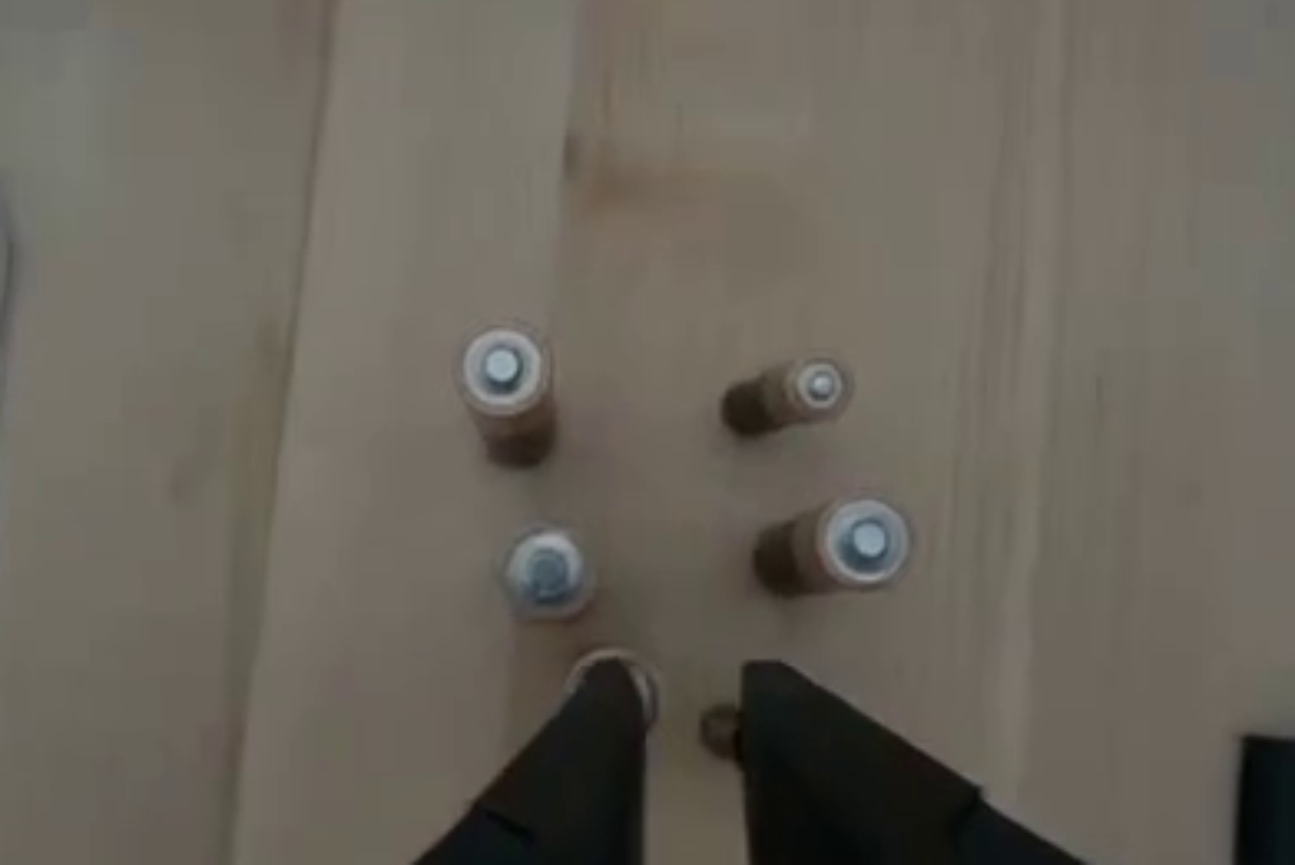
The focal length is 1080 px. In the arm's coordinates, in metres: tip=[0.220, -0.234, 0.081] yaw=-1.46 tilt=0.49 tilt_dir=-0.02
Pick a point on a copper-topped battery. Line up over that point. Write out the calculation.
Copper-topped battery: at (799, 392)
Spot straight below the gripper: (600, 699)
Offset right in the picture ~ 0.025 m
Offset up in the picture ~ 0.044 m
Picture right, in the arm's axes = (cos(yaw), sin(yaw)) = (cos(-1.46), sin(-1.46)) = (0.111, -0.994)
Picture up, in the arm's axes = (-sin(yaw), cos(yaw)) = (0.994, 0.111)
Move = offset right * picture right + offset up * picture up = 0.025 * (0.111, -0.994) + 0.044 * (0.994, 0.111) = (0.047, -0.020) m
Goal = tip + move = (0.220, -0.234) + (0.047, -0.020) = (0.267, -0.254) m
Distance to move = sqrt(0.047**2 + (-0.020)**2) = 0.051 m
Lined up to begin with (within 0.02 m)? 0.051 >= 0.02, so no
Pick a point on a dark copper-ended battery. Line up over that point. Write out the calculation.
Dark copper-ended battery: at (505, 372)
Spot straight below the gripper: (600, 699)
Offset right in the picture ~ -0.017 m
Offset up in the picture ~ 0.045 m
Picture right, in the arm's axes = (cos(yaw), sin(yaw)) = (cos(-1.46), sin(-1.46)) = (0.111, -0.994)
Picture up, in the arm's axes = (-sin(yaw), cos(yaw)) = (0.994, 0.111)
Move = offset right * picture right + offset up * picture up = -0.017 * (0.111, -0.994) + 0.045 * (0.994, 0.111) = (0.043, 0.022) m
Goal = tip + move = (0.220, -0.234) + (0.043, 0.022) = (0.263, -0.212) m
Distance to move = sqrt(0.043**2 + 0.022**2) = 0.048 m
Lined up to begin with (within 0.02 m)? 0.048 >= 0.02, so no
